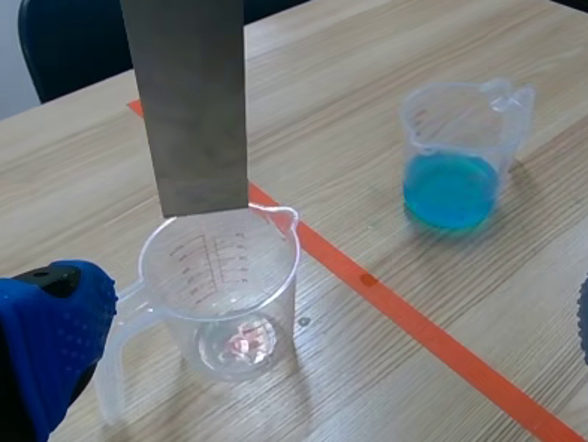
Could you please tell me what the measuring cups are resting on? A wood-grain table
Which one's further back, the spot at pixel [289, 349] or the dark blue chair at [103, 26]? dark blue chair at [103, 26]
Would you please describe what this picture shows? Two clear plastic measuring cups, one empty and one holding blue liquid, stand on a wood-grain table on either side of a strip of orange tape, with part of a blue gripper and a flat grey metal piece in the foreground.
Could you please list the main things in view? Two plastic measuring cups, blue liquid, orange tape, table, chairs, metal plate, blue gripper
